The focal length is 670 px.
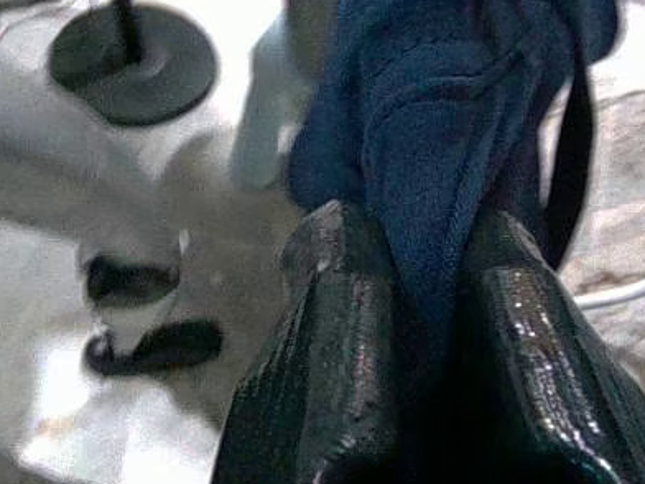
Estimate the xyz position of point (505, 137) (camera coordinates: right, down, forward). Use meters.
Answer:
(0.027, -0.015, 0.095)

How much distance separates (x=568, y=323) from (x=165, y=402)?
3.089 feet

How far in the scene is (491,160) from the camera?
0.090 metres

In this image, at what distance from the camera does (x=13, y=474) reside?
17.52 inches

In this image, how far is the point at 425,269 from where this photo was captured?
0.077 meters

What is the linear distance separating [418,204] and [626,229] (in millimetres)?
1184

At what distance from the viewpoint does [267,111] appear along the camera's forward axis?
0.973 m

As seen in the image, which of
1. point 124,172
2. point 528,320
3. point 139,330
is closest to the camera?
point 528,320

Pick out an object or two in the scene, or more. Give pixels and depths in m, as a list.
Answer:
- navy cloth [464,69]: 0.098 m

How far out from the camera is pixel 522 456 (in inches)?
2.25

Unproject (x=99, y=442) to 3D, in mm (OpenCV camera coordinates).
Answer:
(-296, 266, 926)

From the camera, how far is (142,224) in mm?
612

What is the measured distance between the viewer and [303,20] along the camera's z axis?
0.843m

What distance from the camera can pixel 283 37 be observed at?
0.917 meters

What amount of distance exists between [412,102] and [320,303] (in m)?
0.038

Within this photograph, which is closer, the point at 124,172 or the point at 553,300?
the point at 553,300

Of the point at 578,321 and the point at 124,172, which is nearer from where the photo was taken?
the point at 578,321

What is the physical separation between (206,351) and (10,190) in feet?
1.667
